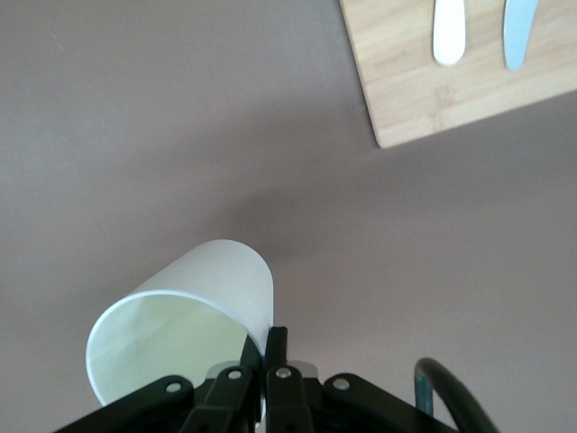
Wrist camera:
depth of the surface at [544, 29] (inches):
9.9
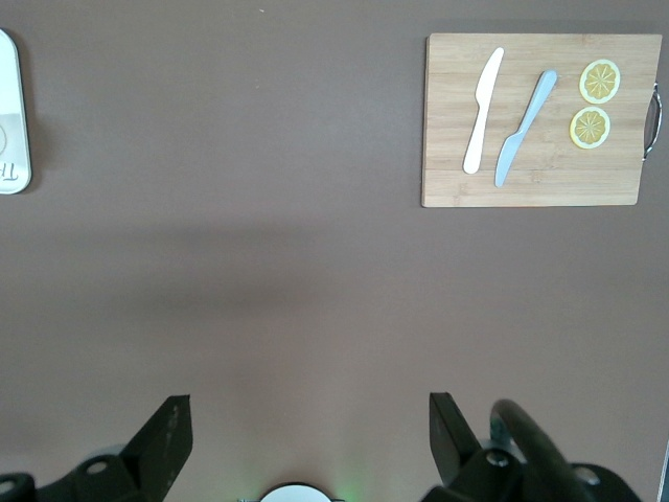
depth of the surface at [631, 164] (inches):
23.7
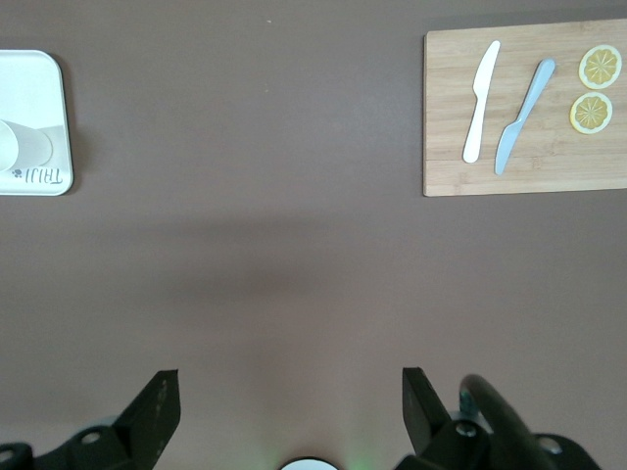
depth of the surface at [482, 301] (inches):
24.8
